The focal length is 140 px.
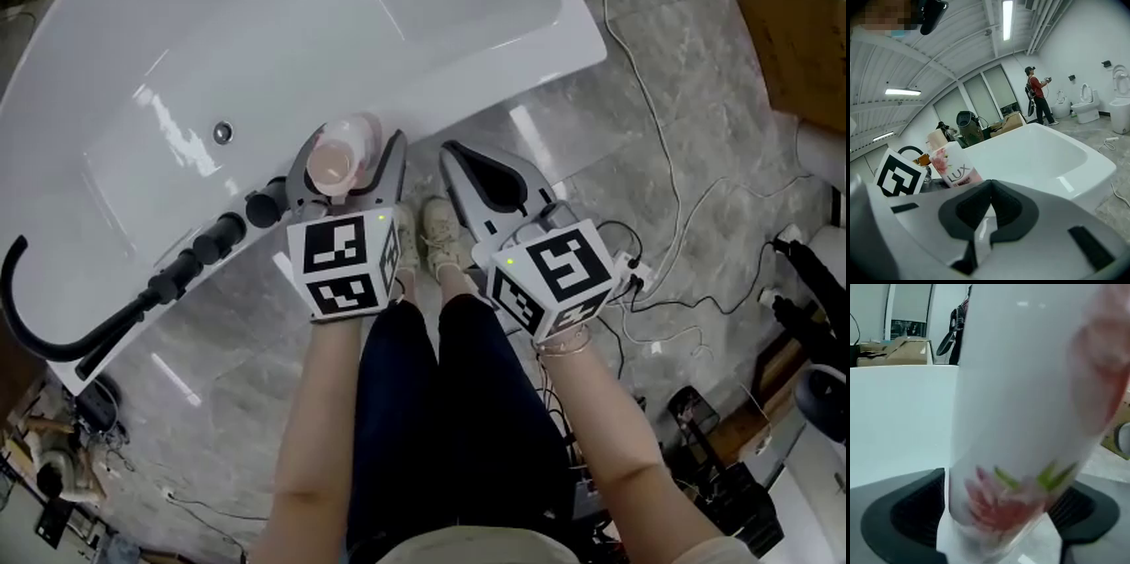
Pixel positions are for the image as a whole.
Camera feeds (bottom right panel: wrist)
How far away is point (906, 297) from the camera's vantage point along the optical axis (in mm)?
1841

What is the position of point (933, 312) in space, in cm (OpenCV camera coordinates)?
(-124.6, -234.0, 227.2)

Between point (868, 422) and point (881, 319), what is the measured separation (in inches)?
108.97

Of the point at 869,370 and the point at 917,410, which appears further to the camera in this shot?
the point at 917,410

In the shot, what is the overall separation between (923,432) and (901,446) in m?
0.137

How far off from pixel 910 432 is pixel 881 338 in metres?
2.751

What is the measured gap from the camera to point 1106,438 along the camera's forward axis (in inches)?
53.31

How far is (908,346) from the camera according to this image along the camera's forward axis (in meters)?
1.279

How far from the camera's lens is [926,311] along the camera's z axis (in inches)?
89.39

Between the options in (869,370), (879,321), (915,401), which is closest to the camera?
(869,370)

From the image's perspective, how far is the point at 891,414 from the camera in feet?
1.993

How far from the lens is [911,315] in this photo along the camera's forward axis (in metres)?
2.154

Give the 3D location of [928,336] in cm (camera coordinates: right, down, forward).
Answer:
(-138.4, -186.4, 253.4)

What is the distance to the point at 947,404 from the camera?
735 millimetres

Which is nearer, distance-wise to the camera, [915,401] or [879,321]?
[915,401]

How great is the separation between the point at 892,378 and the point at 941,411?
0.981 ft

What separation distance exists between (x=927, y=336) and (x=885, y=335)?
2.944 ft

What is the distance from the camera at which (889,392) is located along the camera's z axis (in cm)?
57.3

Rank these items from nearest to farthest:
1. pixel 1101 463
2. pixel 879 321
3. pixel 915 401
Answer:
pixel 915 401 → pixel 1101 463 → pixel 879 321

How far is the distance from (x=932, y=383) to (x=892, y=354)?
1.064 metres

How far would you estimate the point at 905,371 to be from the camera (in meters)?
0.590

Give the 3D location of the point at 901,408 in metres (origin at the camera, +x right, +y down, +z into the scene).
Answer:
(-0.438, -0.066, 0.628)

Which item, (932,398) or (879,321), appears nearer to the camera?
(932,398)
